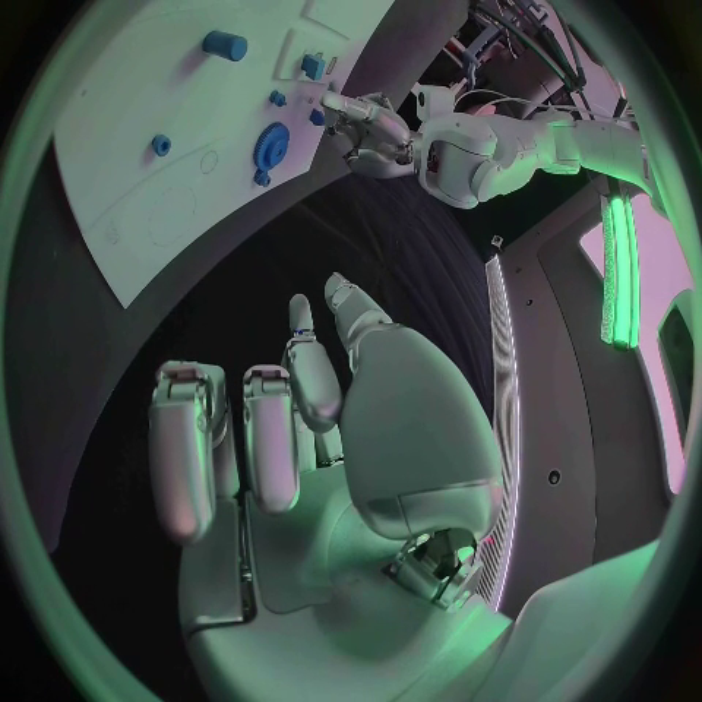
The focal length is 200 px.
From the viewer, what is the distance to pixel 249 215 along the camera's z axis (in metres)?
0.315

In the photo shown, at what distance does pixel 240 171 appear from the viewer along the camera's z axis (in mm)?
205

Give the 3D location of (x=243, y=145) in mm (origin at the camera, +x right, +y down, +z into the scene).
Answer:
(-125, -203, 175)

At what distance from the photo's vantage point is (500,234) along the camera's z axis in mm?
2011

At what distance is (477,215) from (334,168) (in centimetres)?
248.8

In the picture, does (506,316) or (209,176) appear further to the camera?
(506,316)

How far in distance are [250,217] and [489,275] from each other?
2714mm

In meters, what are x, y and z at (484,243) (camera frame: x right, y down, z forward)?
(1.869, -1.143, 2.109)

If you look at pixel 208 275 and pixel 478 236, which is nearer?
pixel 208 275

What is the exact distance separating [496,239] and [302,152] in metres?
2.898

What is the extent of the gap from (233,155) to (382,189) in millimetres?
1228

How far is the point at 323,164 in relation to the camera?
0.422 meters

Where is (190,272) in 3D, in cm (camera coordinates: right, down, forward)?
(-24.9, -10.0, 25.3)

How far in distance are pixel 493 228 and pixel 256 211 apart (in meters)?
2.939

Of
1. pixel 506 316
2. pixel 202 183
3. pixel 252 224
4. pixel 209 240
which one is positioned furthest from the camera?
pixel 506 316

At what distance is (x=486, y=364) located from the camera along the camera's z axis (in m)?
1.370

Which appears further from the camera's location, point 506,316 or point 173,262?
point 506,316

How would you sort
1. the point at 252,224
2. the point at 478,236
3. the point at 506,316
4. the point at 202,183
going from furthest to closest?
the point at 478,236, the point at 506,316, the point at 252,224, the point at 202,183

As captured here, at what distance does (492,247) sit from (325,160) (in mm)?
2768

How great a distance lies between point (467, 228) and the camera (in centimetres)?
207.3

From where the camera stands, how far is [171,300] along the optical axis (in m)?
0.238

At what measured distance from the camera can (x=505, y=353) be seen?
4.780 feet

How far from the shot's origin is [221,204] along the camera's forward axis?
21.4 cm
